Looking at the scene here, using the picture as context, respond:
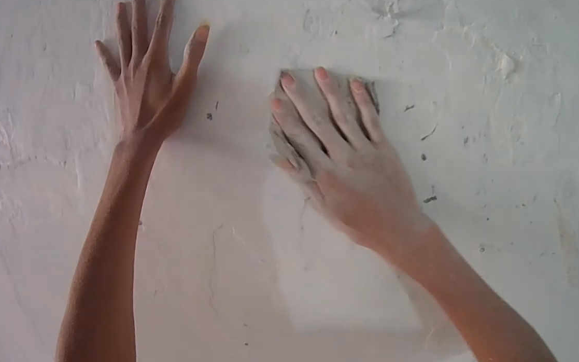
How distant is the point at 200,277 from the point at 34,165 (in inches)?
13.47

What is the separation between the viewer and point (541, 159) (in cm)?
25.9

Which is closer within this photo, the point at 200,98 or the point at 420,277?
the point at 420,277

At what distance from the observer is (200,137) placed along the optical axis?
33.0 cm

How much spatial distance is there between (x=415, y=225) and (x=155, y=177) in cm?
28.5

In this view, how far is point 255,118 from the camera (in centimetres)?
31.3

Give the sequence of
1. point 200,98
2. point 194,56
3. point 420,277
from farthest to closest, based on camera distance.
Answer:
point 200,98 > point 194,56 > point 420,277

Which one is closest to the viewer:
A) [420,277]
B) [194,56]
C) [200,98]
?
[420,277]

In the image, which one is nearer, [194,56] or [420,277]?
[420,277]

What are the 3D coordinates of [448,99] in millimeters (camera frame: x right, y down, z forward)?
(147, -81, 269)

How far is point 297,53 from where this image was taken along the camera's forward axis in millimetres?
285

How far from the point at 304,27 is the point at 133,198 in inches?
8.62

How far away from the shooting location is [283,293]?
37.2 centimetres

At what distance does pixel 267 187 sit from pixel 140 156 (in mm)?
134

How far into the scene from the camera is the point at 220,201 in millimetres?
347

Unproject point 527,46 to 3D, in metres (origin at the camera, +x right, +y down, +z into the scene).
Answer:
(0.224, -0.142, 0.227)

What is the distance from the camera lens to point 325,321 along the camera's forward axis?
14.76 inches

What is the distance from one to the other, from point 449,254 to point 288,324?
0.773 feet

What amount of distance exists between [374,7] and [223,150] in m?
0.206

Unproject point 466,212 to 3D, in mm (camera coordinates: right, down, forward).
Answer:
(188, 29, 302)

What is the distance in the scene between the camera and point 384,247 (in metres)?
0.264

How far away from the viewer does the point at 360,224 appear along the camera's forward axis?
0.902 feet
